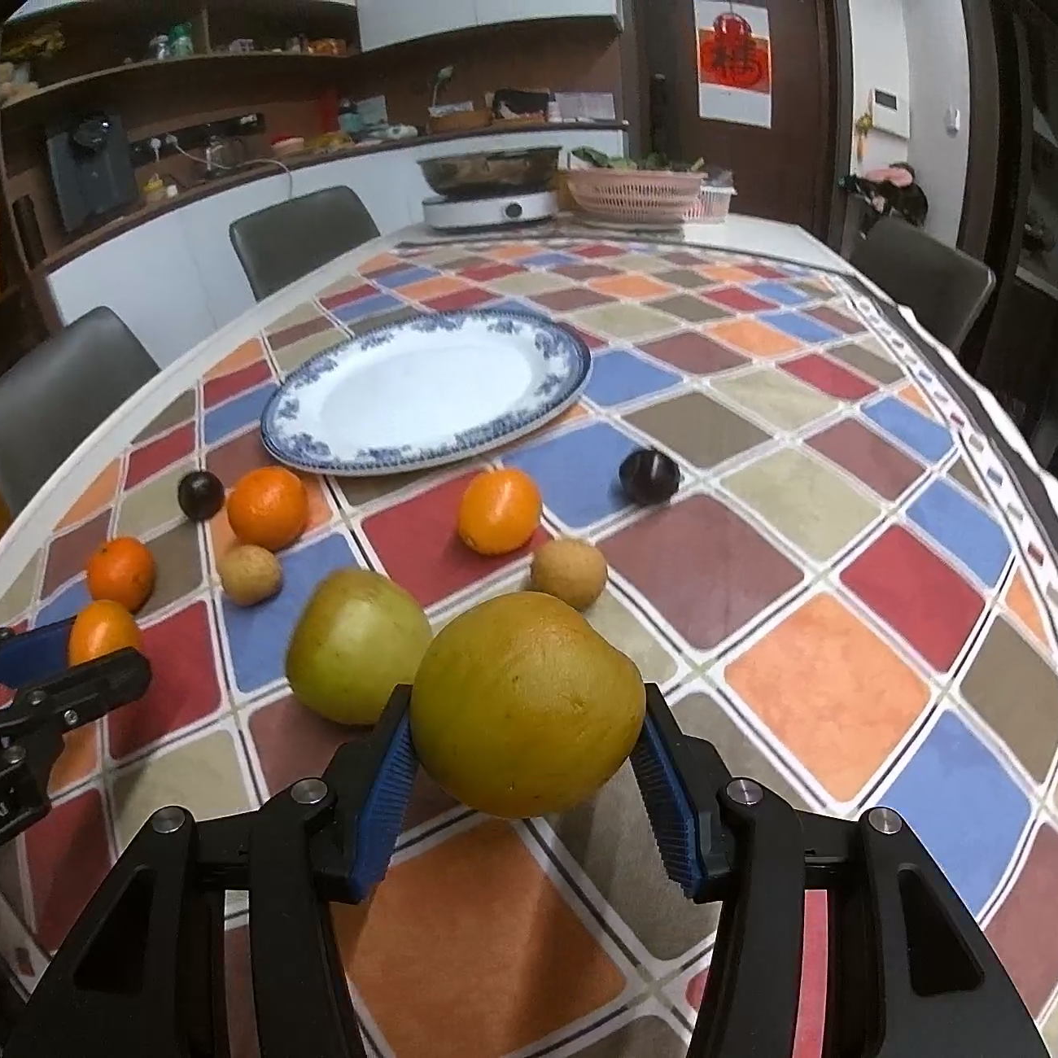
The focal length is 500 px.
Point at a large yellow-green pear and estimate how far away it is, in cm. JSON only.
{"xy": [526, 705], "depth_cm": 8.7}
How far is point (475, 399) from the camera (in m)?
0.292
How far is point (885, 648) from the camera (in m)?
0.159
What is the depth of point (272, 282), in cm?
74.1
